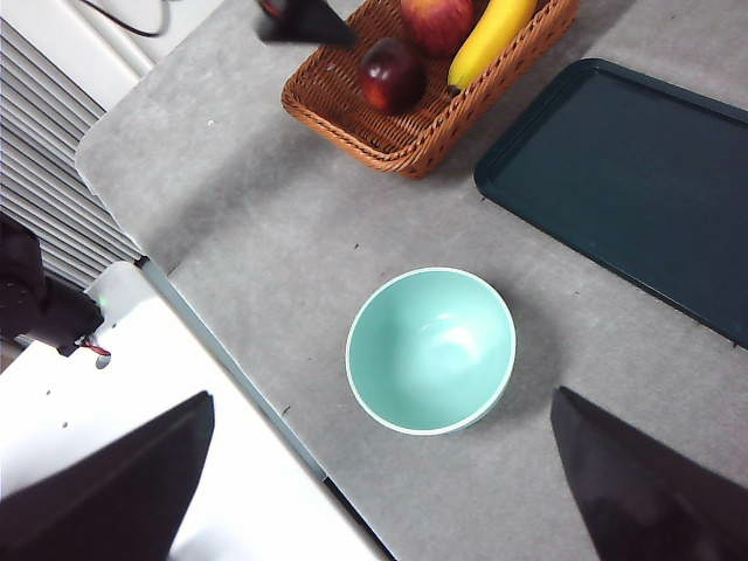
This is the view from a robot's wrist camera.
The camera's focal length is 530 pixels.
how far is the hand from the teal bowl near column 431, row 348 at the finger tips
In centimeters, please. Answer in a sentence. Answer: I estimate 28.9 cm.
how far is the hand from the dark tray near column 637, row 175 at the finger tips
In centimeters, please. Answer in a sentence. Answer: I estimate 36.9 cm.
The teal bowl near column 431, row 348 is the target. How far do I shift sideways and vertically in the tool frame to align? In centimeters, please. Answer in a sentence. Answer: Move the gripper 3.7 cm to the right and 12.7 cm down.
